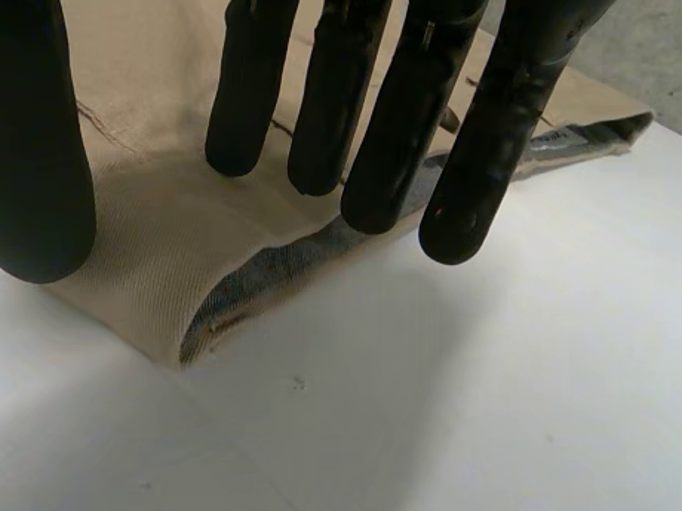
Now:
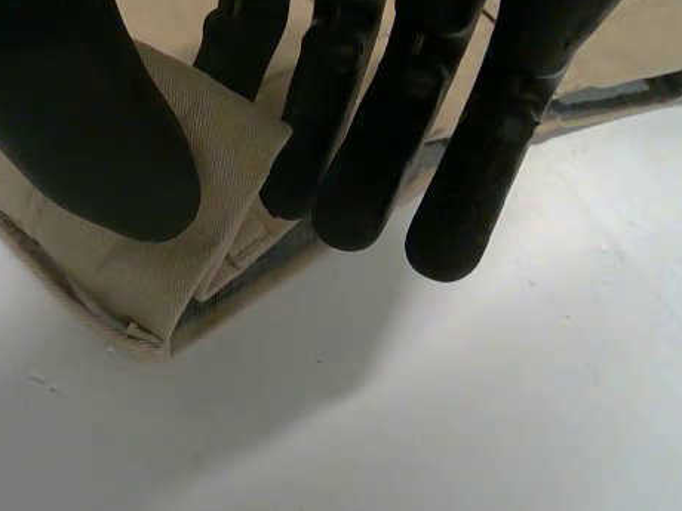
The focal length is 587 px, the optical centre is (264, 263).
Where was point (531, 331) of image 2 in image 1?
out of view
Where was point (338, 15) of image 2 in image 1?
moved
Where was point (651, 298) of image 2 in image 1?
out of view
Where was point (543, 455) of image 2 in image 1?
out of view
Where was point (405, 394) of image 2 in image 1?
out of view
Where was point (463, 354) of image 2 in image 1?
out of view
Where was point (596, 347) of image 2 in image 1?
out of view
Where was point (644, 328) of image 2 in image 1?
out of view
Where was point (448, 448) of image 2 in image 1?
out of view
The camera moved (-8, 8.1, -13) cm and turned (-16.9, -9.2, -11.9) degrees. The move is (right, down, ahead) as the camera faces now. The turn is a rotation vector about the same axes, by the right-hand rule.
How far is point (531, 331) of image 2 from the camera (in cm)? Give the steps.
In image 1: out of view, so can't triangulate
Depth ≈ 18.3 cm
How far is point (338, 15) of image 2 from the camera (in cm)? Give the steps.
In image 1: it moved, so can't triangulate
Depth ≈ 13.4 cm
